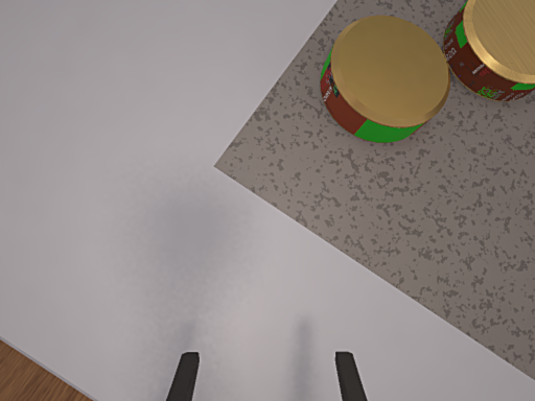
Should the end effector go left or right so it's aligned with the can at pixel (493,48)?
Right
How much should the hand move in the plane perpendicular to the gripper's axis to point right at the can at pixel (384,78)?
75 millimetres to the right / 88 millimetres up
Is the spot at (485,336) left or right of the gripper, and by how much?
144 millimetres to the right
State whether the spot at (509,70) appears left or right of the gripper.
Right
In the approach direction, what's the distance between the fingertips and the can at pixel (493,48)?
186 millimetres
